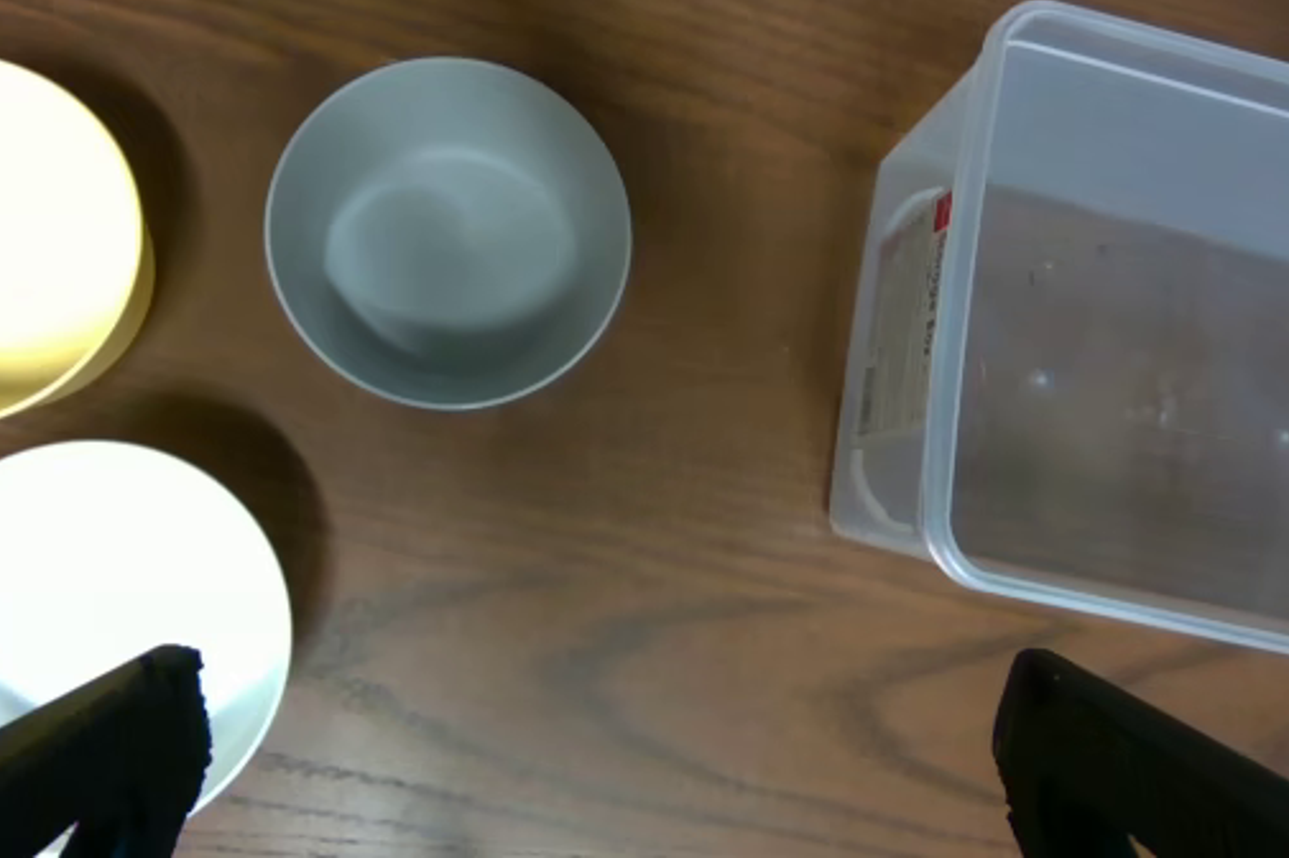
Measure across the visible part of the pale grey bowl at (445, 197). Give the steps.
Physical span ≈ 12.1 cm
Edges: (266, 233), (629, 233)
Span in the image = 629 - 266 = 363 px
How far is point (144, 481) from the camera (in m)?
0.267
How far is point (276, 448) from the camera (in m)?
0.302
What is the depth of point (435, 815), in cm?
29.5
